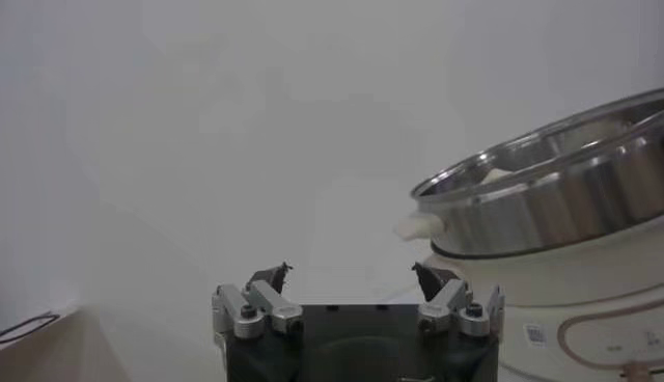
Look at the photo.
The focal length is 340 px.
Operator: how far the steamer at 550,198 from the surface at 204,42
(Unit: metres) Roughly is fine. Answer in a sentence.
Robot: The steamer at 550,198 and the surface at 204,42 sit about 0.67 m from each other.
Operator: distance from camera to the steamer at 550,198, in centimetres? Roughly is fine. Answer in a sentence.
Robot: The steamer at 550,198 lies at roughly 28 cm from the camera.
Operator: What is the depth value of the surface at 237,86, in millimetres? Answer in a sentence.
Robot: Along the camera's viewing axis, the surface at 237,86 is 695 mm out.
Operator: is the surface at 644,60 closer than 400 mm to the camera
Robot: no
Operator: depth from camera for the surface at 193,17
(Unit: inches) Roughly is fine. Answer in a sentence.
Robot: The distance between the lens and the surface at 193,17 is 27 in.
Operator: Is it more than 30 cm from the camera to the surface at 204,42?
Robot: yes
